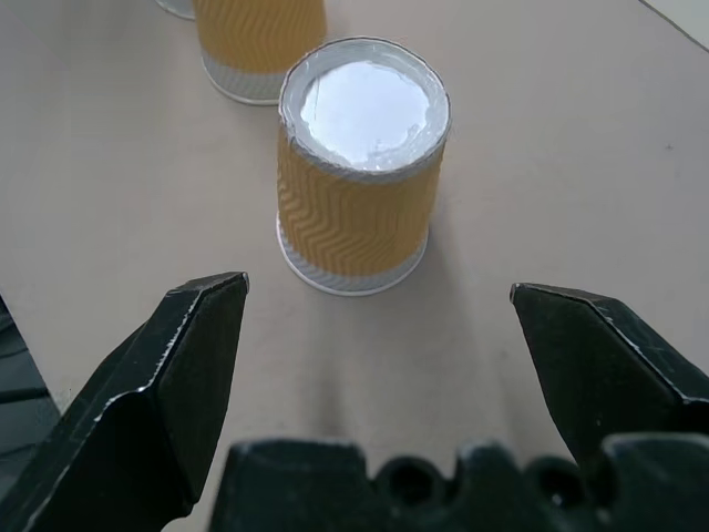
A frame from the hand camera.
Tell me how far into the scene the spot at pixel 59,323 sits, measured from the camera. A rough figure will do. Answer in a sentence. The camera's distance to the spot at pixel 59,323 comes out to 17 cm.
Tell me how far into the scene the spot at pixel 398,412 sits, measured from the camera. A rough figure will do. Answer in a sentence. The camera's distance to the spot at pixel 398,412 comes out to 17 cm.
Tell me how far into the scene the spot at pixel 471,341 sits, measured from the camera. A rough figure will do. Answer in a sentence. The camera's distance to the spot at pixel 471,341 comes out to 18 cm.
Tell me how far into the scene the spot at pixel 335,427 sits, measured from the camera. A rough figure will do. Answer in a sentence. The camera's distance to the spot at pixel 335,427 comes out to 17 cm.
